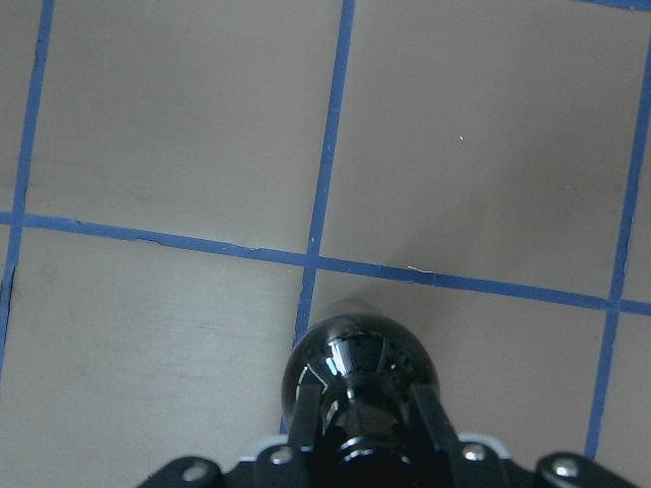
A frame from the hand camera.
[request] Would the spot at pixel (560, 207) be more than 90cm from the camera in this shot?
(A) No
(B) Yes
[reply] (A) No
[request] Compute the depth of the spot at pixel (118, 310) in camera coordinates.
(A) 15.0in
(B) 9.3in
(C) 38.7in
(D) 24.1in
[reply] (A) 15.0in
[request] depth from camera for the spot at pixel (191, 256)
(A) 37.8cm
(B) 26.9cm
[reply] (A) 37.8cm
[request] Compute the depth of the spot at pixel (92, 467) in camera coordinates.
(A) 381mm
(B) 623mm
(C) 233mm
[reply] (A) 381mm
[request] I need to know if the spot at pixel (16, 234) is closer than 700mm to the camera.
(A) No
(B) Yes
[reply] (B) Yes
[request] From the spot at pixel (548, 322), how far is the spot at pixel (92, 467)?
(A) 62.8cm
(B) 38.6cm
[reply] (B) 38.6cm
